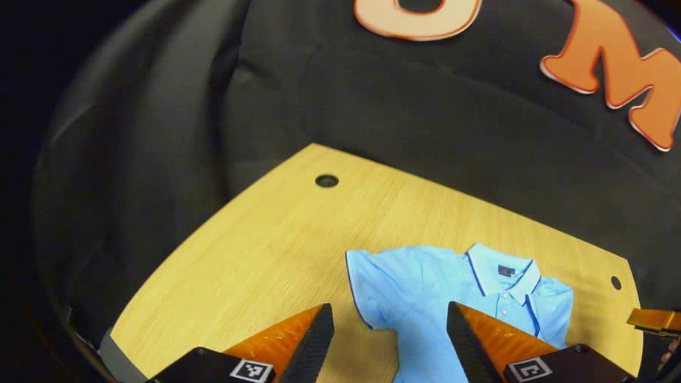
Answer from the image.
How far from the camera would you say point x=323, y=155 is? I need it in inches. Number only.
26.3
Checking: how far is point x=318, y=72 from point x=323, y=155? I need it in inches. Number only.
10.4
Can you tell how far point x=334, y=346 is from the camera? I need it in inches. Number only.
10.2
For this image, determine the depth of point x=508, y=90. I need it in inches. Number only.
13.3
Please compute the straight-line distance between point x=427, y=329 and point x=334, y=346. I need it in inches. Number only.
5.4
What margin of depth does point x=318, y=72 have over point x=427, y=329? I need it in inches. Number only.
10.0
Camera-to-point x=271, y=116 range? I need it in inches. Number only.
25.1
